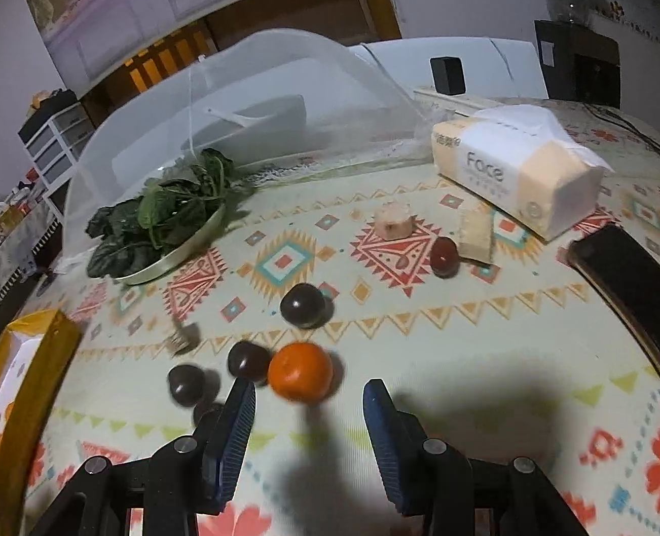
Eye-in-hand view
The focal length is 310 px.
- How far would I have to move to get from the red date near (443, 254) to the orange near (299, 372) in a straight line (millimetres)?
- Roughly 115 millimetres
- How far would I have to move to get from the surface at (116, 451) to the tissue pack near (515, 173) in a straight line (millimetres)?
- Roughly 349 millimetres
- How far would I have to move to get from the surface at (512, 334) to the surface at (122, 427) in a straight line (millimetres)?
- Roughly 268 millimetres
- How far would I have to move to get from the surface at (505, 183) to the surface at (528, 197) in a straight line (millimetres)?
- Roughly 23 millimetres
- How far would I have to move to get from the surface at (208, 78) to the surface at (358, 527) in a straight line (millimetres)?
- Roughly 547 millimetres
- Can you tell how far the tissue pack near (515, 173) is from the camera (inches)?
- Roughly 7.4 inches
